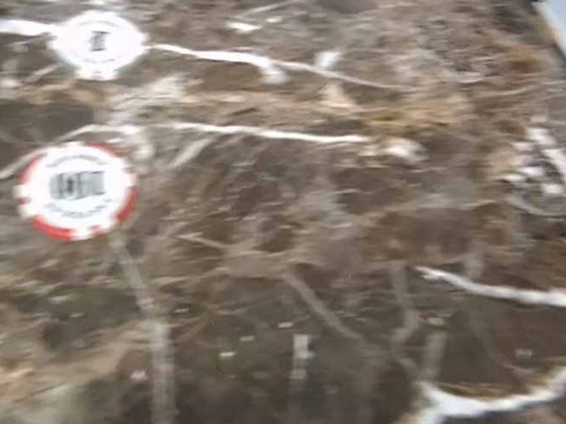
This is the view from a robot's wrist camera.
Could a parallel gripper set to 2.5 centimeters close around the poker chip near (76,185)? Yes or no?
No
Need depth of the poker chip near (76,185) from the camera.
The depth is 20.2 centimeters.
